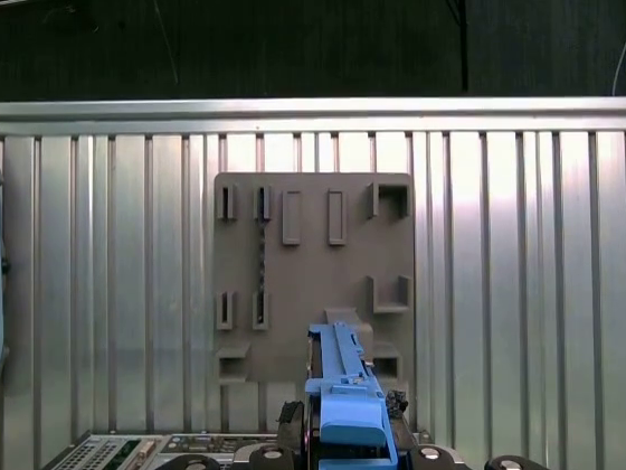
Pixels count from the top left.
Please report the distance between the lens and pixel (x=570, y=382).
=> 463 mm
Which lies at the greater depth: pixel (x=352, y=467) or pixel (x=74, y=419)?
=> pixel (x=74, y=419)
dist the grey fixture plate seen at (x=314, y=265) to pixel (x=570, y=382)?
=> 299 mm
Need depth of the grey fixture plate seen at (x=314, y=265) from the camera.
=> 455 mm
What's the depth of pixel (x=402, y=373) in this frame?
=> 459 mm
